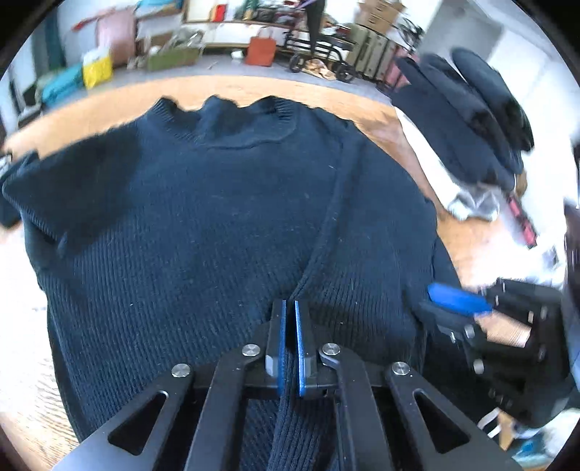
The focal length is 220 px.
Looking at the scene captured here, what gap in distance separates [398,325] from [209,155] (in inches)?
7.99

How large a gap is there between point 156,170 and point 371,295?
0.198 metres

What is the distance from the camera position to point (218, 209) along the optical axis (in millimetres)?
153

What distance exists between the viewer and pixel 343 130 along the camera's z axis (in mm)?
220

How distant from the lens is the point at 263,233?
0.494ft

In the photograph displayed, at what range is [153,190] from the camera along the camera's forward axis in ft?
0.489

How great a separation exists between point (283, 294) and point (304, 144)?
5.84 inches

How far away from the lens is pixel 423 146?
0.252m

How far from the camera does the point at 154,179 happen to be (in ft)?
0.504

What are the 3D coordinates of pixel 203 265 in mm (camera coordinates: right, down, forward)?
(-53, 12, 131)

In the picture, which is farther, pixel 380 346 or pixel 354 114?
pixel 354 114

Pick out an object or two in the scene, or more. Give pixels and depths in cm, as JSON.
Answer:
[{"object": "round wooden table", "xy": [254, 90], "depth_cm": 28.0}, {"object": "dark navy knit sweater", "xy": [181, 217], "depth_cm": 14.4}]

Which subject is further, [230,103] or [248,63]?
[248,63]

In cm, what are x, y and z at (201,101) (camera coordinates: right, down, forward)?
(-12.2, -20.2, 24.3)

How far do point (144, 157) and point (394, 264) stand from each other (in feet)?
0.780

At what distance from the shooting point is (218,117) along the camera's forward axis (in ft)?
0.638

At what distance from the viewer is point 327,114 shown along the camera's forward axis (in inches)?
9.01

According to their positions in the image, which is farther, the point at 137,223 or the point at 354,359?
the point at 137,223
